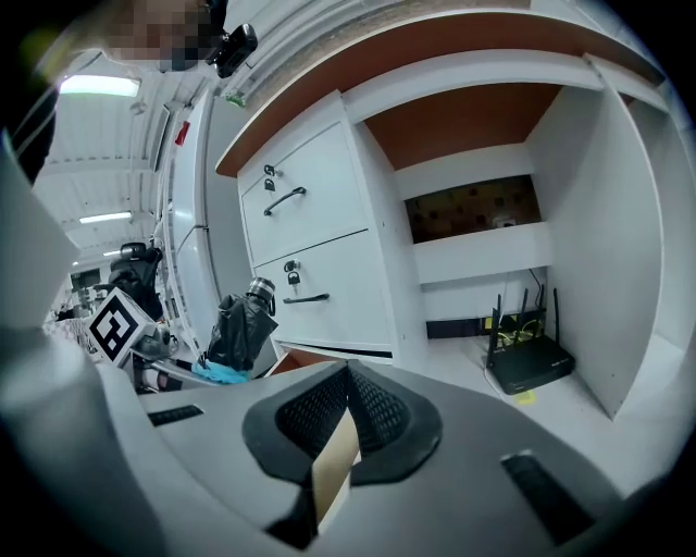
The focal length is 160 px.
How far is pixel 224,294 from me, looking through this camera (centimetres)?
The depth is 55.0 cm.
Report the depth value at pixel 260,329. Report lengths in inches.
The camera is 6.8 in from pixel 260,329.
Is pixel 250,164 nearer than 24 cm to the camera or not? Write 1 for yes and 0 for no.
0
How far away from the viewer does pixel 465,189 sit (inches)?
Its depth is about 21.8 in.
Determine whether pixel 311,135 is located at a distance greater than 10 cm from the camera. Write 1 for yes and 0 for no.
1
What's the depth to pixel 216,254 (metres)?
Close to 0.535 m.
